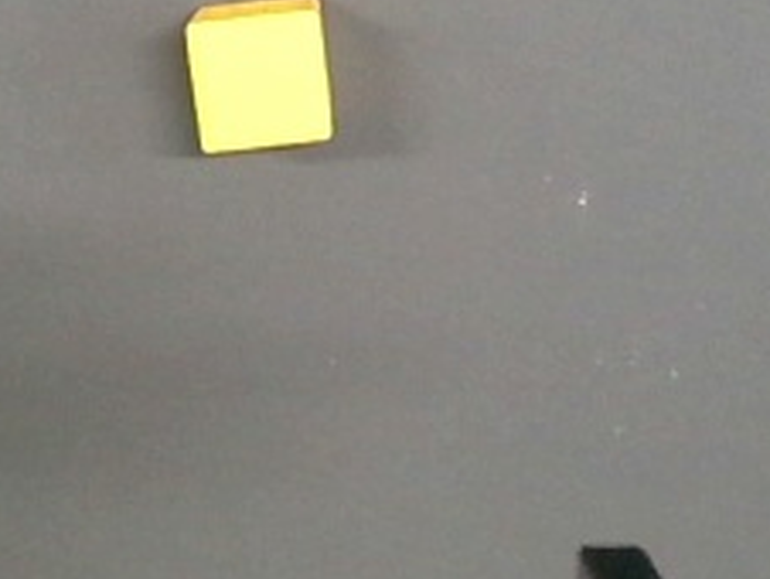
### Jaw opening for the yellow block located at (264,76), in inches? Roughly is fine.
2 in

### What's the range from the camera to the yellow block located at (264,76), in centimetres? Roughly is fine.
50 cm

